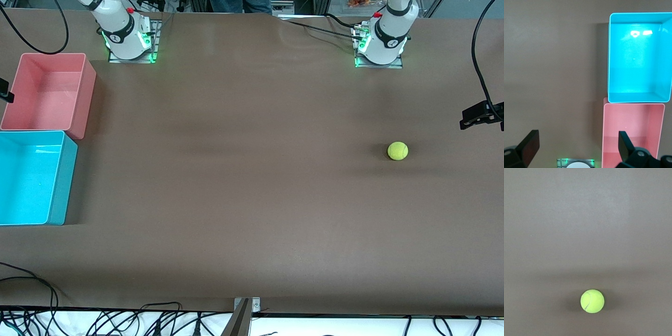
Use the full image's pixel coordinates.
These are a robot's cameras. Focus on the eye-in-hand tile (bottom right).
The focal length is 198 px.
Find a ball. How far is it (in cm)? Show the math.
Location: (592, 301)
Opposite edges: (580, 301), (604, 301)
Span in the image = 604 − 580 = 24 px
Physical span ≈ 6.5 cm
Depth = focal length × physical span / span in the image = 198 × 6.5 / 24 = 53.6 cm
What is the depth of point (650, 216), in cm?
53.7
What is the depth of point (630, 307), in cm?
59.2
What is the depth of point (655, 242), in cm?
55.2
